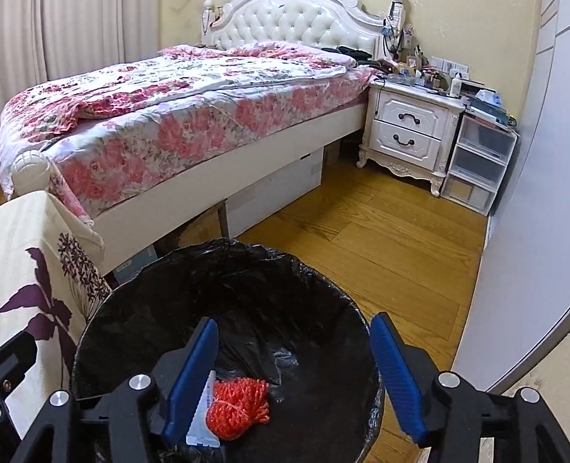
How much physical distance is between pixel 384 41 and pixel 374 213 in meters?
1.184

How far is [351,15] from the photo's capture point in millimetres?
1601

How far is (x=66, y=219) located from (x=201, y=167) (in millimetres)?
527

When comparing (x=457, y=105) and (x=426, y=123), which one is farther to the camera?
(x=426, y=123)

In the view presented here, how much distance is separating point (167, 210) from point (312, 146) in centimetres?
74.6

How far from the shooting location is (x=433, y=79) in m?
1.436

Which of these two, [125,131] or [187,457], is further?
[125,131]

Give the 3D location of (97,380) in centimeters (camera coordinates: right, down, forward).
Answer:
(-17.2, 13.2, 20.7)

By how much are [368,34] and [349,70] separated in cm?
60.3

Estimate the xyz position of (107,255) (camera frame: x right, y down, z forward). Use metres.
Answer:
(-0.473, 0.058, 0.691)

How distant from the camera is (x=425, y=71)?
4.837 feet

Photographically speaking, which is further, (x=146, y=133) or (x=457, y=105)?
(x=457, y=105)

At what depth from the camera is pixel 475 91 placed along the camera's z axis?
135.1 centimetres

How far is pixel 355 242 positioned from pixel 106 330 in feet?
3.554

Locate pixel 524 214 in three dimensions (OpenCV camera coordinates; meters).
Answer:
(0.702, -0.062, 0.669)

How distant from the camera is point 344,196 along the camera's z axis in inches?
59.03

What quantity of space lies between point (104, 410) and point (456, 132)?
5.599 feet

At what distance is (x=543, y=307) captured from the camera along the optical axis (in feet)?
1.068

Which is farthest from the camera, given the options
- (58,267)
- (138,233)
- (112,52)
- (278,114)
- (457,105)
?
(112,52)

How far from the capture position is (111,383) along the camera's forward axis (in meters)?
0.222

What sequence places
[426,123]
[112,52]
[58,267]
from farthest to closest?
[112,52]
[426,123]
[58,267]

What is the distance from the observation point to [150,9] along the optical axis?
2231 mm

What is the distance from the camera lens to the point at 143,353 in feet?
0.893
